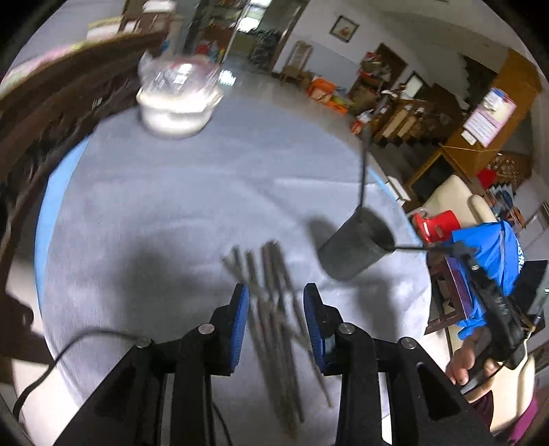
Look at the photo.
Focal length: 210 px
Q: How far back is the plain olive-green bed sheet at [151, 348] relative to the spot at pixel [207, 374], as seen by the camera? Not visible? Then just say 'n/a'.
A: n/a
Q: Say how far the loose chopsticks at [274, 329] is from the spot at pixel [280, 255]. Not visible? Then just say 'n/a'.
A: That's roughly 108 millimeters.
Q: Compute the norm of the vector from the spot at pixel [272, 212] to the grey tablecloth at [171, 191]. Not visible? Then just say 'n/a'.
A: approx 167 millimeters
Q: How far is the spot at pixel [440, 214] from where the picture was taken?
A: About 1385 millimeters from the camera.
